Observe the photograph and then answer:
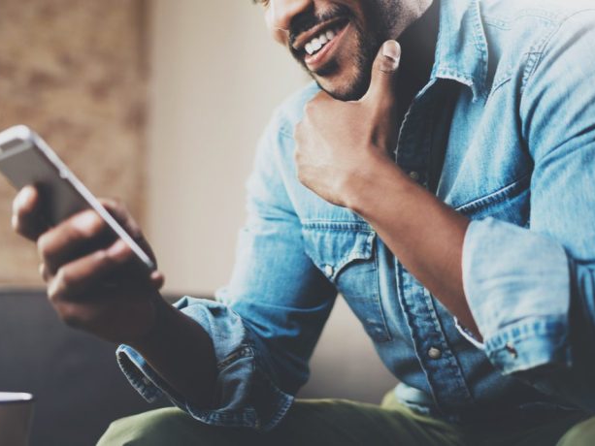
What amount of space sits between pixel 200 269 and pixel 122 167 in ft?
2.33

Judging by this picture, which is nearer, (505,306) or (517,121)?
(505,306)

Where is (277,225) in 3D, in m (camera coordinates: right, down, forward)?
(-0.03, 0.00, 1.07)

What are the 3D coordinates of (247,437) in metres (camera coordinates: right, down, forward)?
(-0.06, 0.25, 0.84)

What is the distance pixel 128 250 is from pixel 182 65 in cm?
223

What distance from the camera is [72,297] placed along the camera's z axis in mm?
636

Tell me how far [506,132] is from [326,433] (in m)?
0.41

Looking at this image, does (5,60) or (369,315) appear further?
(5,60)

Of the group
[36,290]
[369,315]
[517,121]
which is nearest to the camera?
[517,121]

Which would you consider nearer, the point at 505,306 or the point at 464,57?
the point at 505,306

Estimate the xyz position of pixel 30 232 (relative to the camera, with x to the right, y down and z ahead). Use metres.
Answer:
(-0.23, 0.01, 0.64)

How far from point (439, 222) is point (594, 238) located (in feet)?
0.47

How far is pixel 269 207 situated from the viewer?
3.57 ft

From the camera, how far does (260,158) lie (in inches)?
44.4

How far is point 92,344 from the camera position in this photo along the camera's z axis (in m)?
1.28

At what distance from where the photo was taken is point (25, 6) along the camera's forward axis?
2.83 m

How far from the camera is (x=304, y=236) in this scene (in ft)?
3.41

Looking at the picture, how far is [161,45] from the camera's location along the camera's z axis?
293 cm

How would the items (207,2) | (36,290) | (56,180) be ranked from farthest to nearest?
(207,2) > (36,290) > (56,180)

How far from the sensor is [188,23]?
2.71m

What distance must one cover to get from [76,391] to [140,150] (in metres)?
1.86

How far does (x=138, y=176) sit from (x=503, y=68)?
2326 millimetres

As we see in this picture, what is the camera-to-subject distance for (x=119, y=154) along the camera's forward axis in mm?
2966
